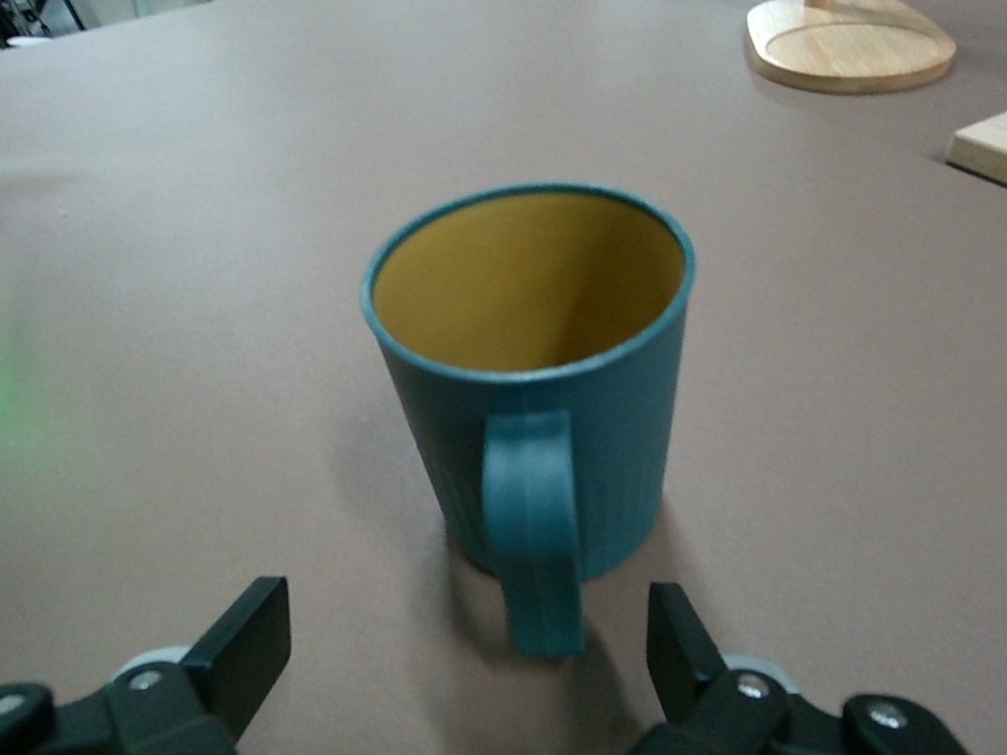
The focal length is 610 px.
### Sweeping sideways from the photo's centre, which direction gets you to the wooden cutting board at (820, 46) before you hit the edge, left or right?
Right

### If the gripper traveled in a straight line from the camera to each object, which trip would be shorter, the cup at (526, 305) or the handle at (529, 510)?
The handle

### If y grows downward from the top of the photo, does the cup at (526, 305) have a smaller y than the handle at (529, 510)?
Yes

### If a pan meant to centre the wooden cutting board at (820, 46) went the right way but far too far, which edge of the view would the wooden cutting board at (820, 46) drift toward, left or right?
Left

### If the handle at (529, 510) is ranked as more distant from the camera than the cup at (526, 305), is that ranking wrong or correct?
Wrong

